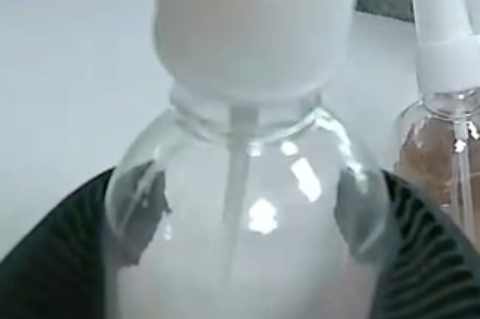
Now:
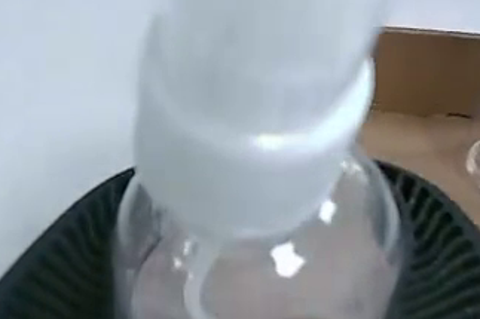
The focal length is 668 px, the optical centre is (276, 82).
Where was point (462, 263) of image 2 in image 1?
on the gripper
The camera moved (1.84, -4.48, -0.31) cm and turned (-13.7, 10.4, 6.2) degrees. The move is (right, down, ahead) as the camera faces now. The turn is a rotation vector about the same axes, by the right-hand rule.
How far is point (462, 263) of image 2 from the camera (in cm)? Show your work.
In image 1: it moves with the camera, so can't triangulate
Estimated depth ≈ 10.0 cm
